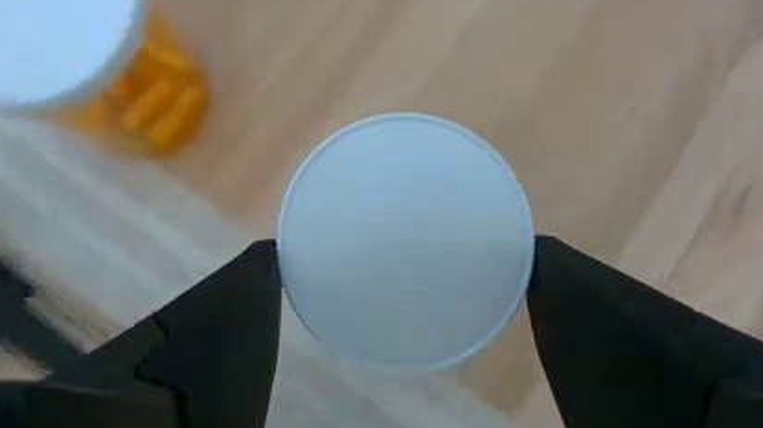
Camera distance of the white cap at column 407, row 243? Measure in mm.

100 millimeters

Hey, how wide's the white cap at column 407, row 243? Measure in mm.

43 millimeters

